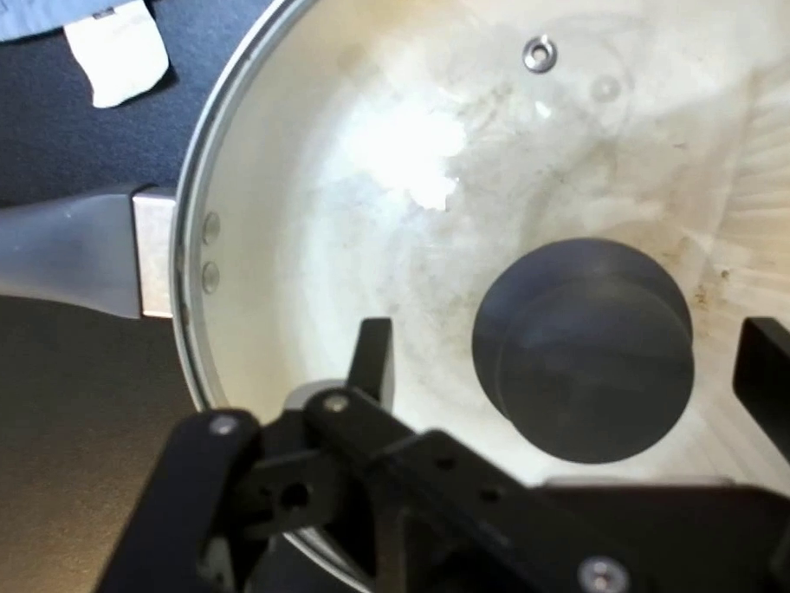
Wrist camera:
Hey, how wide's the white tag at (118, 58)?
I'd say 3.6 centimeters.
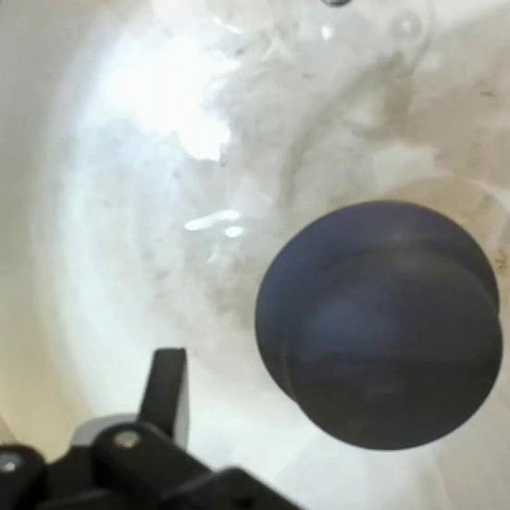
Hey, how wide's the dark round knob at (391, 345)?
I'd say 6.2 centimeters.
